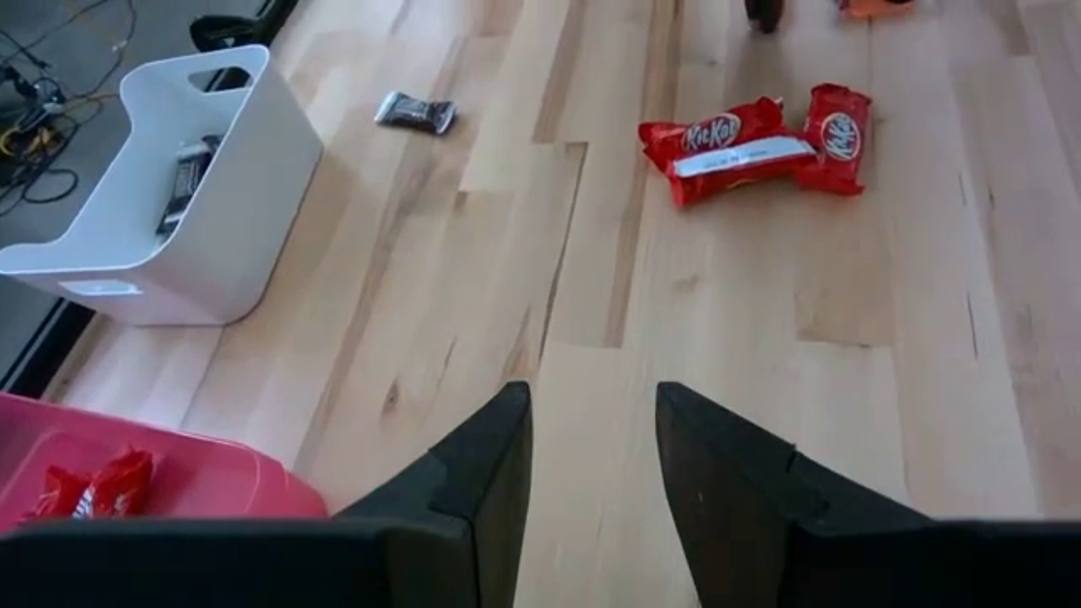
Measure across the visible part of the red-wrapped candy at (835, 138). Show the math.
True size ≈ 3.2 cm
Edge pixels: (805, 133), (863, 144)
Apparent size = √((863 - 805)² + (144 - 133)²) = 59 px
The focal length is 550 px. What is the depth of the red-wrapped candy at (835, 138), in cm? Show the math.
Depth = focal length × true size / apparent size = 550 × 3.2 / 59 = 29.8 cm
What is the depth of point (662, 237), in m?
0.325
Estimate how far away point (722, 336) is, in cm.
28.5
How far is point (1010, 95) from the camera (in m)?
0.316
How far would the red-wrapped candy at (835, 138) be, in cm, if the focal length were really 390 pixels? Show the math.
Depth = focal length × true size / apparent size = 390 × 3.2 / 59 = 21.2 cm
